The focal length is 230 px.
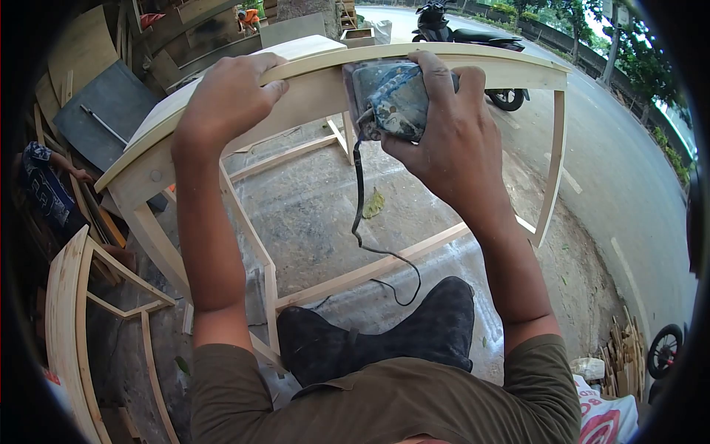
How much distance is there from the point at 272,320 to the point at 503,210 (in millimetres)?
783

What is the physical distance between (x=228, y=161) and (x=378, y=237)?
128.5cm

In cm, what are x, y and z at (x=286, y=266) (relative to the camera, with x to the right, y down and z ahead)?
(-34.1, 21.9, 103.0)

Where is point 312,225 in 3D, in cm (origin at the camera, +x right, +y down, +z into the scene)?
(-22.9, 2.4, 114.6)

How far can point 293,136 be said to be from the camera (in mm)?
1590

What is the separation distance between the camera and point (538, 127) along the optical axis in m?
1.630

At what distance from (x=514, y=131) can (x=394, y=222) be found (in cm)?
151.2

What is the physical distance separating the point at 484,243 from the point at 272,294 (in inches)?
32.47

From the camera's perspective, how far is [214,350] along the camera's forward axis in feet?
0.674

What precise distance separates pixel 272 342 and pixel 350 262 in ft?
1.670

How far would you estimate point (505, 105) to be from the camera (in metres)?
1.611

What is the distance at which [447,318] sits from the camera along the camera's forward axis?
588 mm

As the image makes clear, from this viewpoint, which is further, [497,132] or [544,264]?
[544,264]

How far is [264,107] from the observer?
18.5cm

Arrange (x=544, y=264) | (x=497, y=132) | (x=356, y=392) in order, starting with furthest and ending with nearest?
(x=544, y=264) > (x=356, y=392) > (x=497, y=132)

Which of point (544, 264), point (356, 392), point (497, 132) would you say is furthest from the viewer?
point (544, 264)

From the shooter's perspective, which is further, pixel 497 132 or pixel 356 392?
pixel 356 392

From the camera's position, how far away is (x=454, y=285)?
68.5 cm

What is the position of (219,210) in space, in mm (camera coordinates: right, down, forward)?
(-154, -11, 218)

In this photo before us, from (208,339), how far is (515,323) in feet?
1.461

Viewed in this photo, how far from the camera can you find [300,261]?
1.042m

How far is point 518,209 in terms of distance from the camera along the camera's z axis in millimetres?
1102
